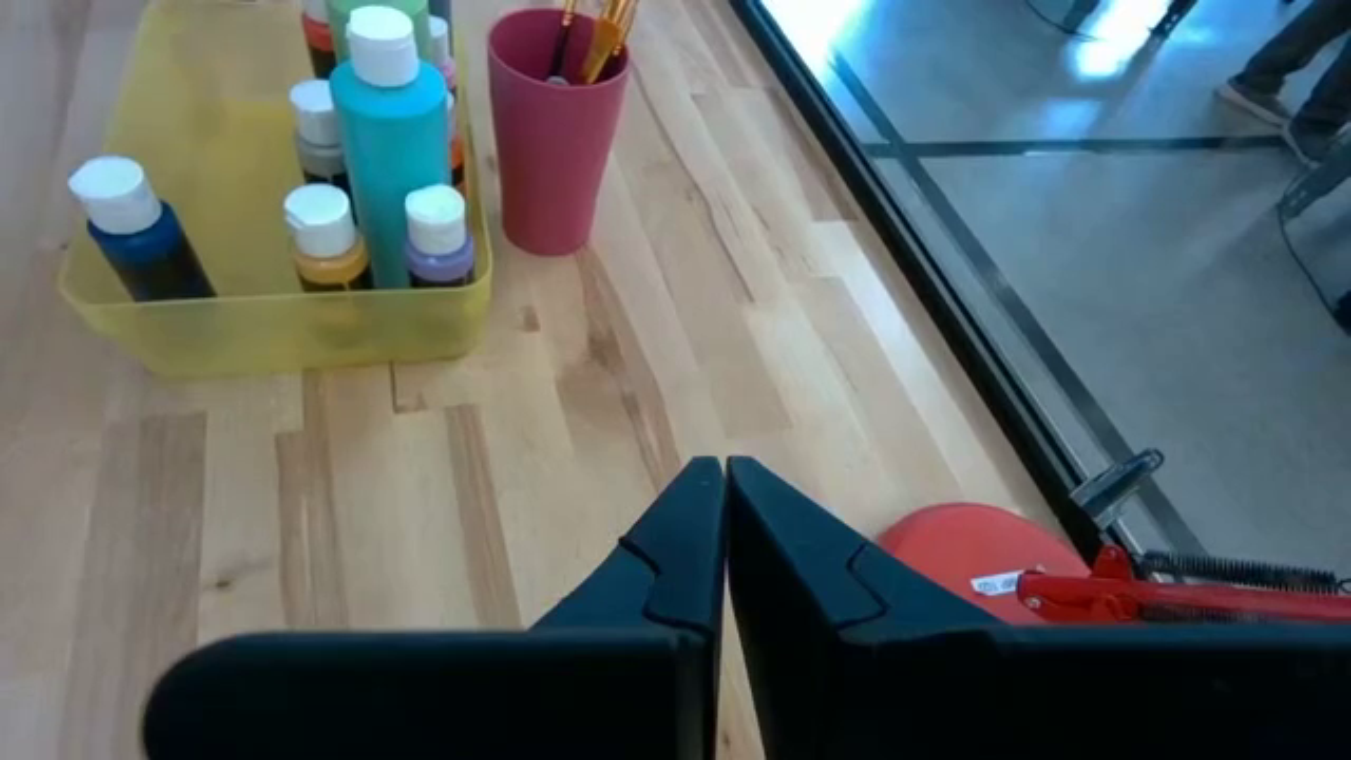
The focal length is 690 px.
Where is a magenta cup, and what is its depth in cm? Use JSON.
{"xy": [556, 119], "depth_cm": 36.0}
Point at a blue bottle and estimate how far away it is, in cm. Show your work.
Position in the image: (387, 85)
Opposite edges: (346, 154), (445, 134)
Size in pixels = √((445 − 346)² + (154 − 134)²) = 101 px
True size ≈ 4.6 cm
Distance from the camera = focal length × true size / size in pixels = 690 × 4.6 / 101 = 31.4 cm
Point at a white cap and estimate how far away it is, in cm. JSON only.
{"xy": [110, 186], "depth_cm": 28.6}
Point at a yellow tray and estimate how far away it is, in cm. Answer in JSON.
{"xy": [218, 55], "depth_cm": 45.3}
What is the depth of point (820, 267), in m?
0.495
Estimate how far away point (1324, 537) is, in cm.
159.8
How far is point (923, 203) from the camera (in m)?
2.003
